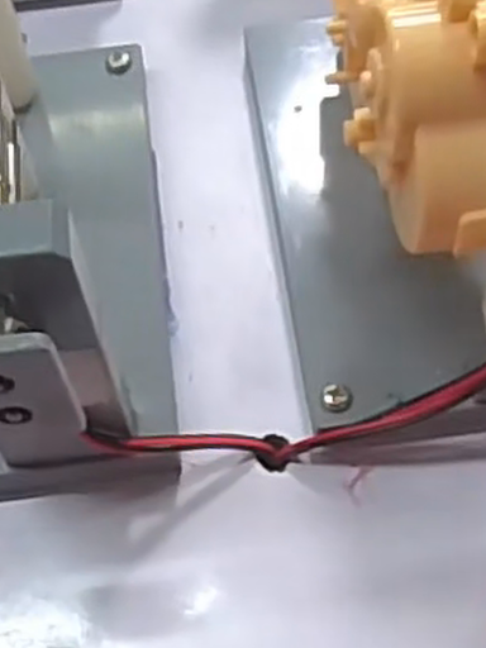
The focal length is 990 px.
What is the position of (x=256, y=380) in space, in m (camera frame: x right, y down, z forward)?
(0.003, 0.013, 0.227)

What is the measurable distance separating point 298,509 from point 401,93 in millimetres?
88

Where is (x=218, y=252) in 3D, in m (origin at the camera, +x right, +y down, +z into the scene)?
(-0.006, -0.017, 0.245)

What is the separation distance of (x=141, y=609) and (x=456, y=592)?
0.064 m

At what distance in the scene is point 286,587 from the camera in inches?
7.89

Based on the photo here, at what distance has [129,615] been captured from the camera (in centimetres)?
19.9

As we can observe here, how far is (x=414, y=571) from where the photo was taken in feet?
0.657

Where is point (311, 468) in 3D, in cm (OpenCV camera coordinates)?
(1.5, 3.2, 21.4)

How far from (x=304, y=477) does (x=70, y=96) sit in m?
0.121

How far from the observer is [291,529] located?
0.207 meters

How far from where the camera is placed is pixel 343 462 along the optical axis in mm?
215

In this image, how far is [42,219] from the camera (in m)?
0.156

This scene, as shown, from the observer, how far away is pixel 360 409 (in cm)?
21.2

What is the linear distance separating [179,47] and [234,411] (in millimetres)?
114

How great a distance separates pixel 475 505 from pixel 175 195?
4.23 inches

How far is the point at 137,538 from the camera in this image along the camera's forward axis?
209 mm

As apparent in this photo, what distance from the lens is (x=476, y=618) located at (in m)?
0.194

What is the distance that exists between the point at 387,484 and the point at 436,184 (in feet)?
0.223
